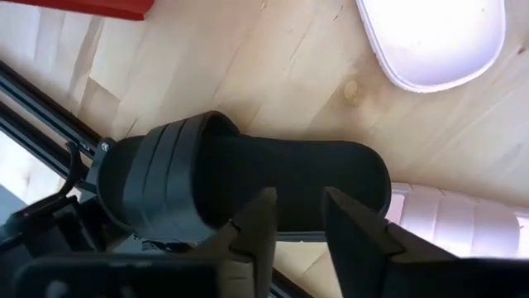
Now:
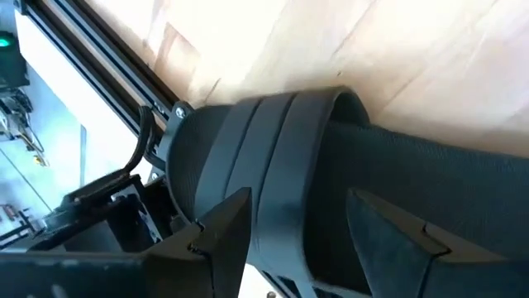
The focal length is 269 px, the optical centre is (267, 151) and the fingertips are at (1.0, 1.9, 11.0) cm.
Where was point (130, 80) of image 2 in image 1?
[55, 127]
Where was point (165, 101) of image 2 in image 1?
[90, 139]
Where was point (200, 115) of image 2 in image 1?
[121, 146]
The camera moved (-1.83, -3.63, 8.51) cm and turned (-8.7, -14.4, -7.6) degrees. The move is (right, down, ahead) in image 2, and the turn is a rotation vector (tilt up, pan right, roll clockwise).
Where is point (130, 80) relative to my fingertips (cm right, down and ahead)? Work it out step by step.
Same point in image 1: (55, 127)
Lens distortion: small, but the parallax is too slight for a reliable depth
Depth ≈ 27.5 cm
Right of the camera ≈ -14.2 cm
Down from the camera ≈ -7.3 cm
From the fingertips = (right, down, depth) − fingertips = (-14.2, -7.3, 27.5) − (1.0, 1.9, 11.0) = (-15.2, -9.2, 16.5) cm
Between the fingers? no
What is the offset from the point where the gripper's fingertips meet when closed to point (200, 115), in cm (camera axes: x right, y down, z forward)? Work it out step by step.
Same point in image 1: (121, 146)
Lens distortion: small
With the camera's turn undone = (121, 146) rotated by (8.7, 14.4, 7.6) degrees = (202, 93)
Parallax in y = 93 − 115 = -22 px
Pixels from centre = 93 − 151 = -58 px
Depth = (focal length × move down − pixels from centre × move ahead) ÷ parallax = (269 × (-3.63) − (-58) × 8.51) ÷ (-22) = (-976.47 − (-493.58)) ÷ (-22) = -482.89 ÷ (-22) = 21.9 cm
Right of the camera = (x − centre x) × depth ÷ focal length = (200 − 267) × 21.9 ÷ 269 = -5.5 cm
Down from the camera = (y − centre y) × depth ÷ focal length = (115 − 151) × 21.9 ÷ 269 = -2.9 cm
From the fingertips = (right, down, depth) − fingertips = (-5.5, -2.9, 21.9) − (1.0, 1.9, 11.0) = (-6.5, -4.8, 10.9) cm
Between the fingers? no
